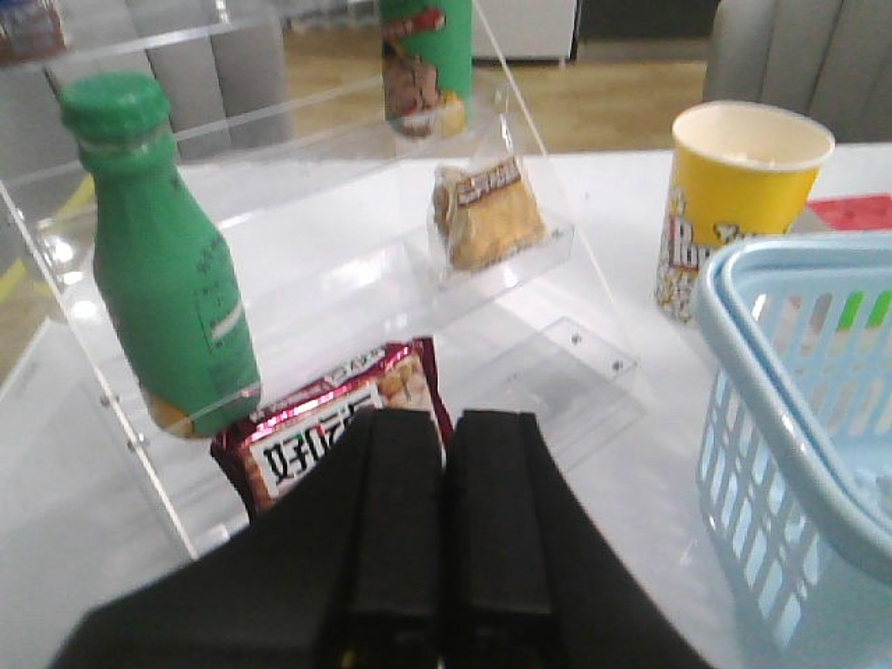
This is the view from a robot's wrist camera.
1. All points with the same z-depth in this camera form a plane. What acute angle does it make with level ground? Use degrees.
49°.
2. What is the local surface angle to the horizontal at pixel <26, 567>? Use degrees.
0°.
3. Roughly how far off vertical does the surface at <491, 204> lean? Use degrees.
6°.
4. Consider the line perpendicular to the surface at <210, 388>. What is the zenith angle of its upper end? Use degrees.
88°.
